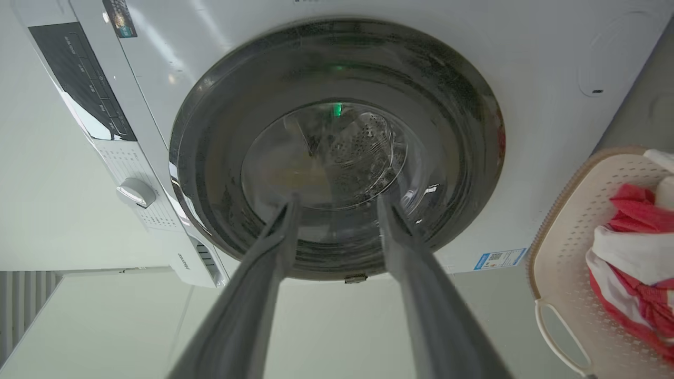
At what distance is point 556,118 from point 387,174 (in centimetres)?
27.7

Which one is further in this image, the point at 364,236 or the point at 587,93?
the point at 364,236

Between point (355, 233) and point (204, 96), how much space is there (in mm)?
376

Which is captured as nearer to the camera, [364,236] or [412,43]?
[412,43]

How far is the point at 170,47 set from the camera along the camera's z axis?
0.997 feet

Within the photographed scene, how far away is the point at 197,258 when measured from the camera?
0.54m

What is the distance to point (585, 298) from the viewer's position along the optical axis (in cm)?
42.3

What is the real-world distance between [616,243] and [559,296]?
136 mm

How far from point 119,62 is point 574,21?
23.34 inches

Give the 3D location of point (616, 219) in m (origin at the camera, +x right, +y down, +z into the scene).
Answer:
(0.423, 0.047, 0.371)

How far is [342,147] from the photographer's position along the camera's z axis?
0.44 m

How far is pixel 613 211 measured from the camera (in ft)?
1.22

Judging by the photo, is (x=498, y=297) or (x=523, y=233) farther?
(x=498, y=297)

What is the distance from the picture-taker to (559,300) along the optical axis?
436mm

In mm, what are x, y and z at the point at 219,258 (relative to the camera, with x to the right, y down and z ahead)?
(-241, 149, 543)

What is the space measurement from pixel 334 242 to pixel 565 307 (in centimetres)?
42.6

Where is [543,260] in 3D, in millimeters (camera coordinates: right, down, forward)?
(361, 127, 439)

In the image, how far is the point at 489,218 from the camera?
0.52 metres

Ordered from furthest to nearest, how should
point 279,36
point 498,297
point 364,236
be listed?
1. point 498,297
2. point 364,236
3. point 279,36

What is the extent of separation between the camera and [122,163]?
0.43 m

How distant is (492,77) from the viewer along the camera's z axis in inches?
13.64

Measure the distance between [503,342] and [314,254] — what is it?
654mm

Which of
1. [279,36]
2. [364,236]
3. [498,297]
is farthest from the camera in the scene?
[498,297]
